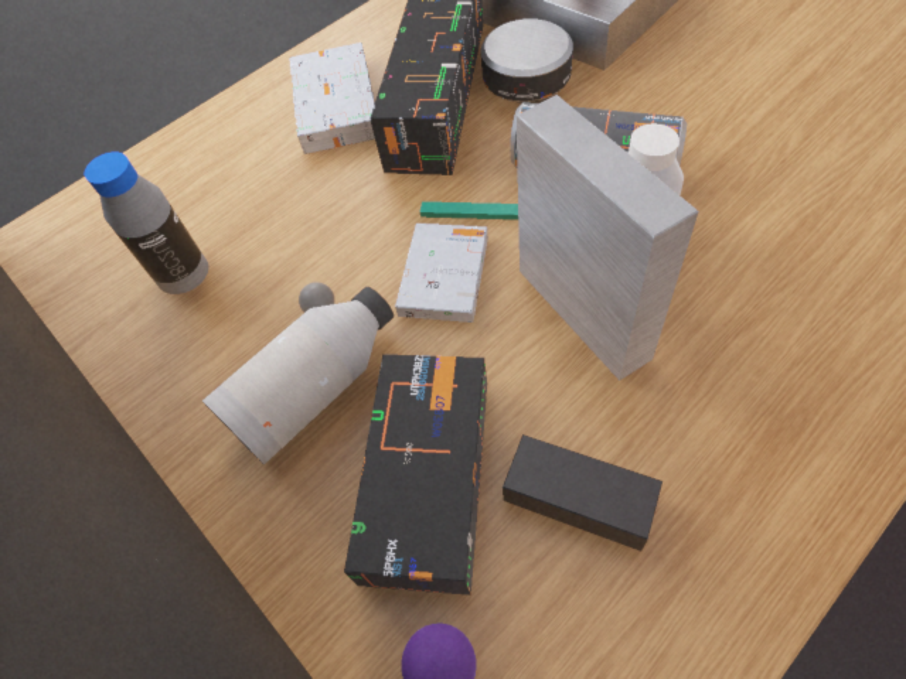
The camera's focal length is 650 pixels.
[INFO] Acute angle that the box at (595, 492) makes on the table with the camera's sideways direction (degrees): 23
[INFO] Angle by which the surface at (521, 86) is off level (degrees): 90
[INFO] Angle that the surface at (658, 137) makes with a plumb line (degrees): 90
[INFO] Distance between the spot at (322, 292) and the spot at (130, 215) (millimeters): 141
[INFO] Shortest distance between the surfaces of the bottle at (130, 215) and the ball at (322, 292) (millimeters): 95
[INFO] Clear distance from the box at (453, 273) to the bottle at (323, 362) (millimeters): 10
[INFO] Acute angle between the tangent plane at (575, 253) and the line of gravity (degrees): 0
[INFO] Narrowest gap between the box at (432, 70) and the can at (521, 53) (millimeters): 10
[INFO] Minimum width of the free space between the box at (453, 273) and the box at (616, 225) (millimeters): 29
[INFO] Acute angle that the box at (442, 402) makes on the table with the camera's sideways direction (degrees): 84
